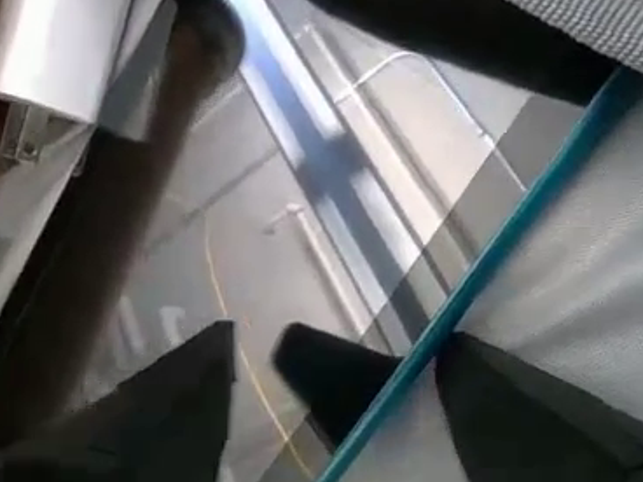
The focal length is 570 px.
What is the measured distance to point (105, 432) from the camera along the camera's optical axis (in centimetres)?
6.2

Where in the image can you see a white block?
[56,25]

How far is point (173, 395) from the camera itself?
7.1cm

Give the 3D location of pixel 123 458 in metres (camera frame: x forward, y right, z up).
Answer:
(0.056, -0.020, -0.022)

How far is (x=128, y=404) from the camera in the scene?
0.226ft

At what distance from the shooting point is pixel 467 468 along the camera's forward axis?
0.092 metres

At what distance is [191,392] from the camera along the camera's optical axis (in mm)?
74

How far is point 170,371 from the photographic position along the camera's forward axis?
0.260 ft

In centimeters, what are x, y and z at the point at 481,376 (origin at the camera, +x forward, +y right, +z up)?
(8.7, 2.4, -2.1)

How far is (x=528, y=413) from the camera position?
7.4 cm

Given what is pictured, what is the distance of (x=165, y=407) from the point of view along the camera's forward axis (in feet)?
0.222
